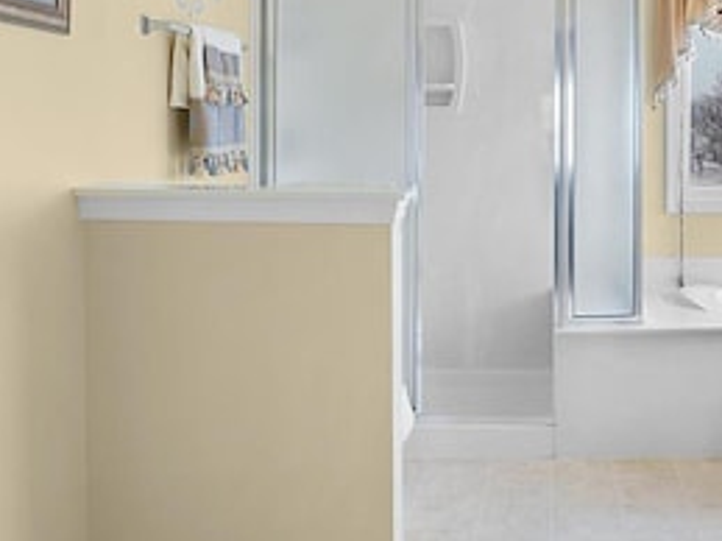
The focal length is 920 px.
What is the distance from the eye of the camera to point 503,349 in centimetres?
437

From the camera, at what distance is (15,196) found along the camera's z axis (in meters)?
2.28

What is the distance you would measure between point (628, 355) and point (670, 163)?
1147 mm

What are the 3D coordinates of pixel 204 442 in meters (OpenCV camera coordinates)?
(-0.38, 0.43, 2.62)

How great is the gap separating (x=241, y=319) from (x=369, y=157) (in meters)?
1.41

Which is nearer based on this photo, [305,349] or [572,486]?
[305,349]

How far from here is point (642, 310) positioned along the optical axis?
3.76 meters

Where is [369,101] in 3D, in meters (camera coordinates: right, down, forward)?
(0.04, -0.69, 3.76)

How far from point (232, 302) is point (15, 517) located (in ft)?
2.14

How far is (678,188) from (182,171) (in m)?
2.35

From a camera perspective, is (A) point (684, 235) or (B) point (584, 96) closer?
(B) point (584, 96)

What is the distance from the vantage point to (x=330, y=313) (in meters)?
2.50

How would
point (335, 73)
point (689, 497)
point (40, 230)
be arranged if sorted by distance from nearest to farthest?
point (40, 230), point (689, 497), point (335, 73)

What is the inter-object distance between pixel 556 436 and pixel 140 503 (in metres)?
1.67

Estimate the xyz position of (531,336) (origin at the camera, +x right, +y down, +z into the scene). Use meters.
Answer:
(0.81, 0.31, 4.35)

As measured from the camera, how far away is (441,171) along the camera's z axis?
4.26 meters

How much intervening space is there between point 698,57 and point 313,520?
9.55 feet

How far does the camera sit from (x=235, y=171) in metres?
3.46

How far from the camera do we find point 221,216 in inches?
99.0

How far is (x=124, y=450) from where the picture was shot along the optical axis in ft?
8.78

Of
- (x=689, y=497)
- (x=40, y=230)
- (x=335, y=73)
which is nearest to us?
(x=40, y=230)

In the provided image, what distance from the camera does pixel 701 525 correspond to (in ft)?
9.77
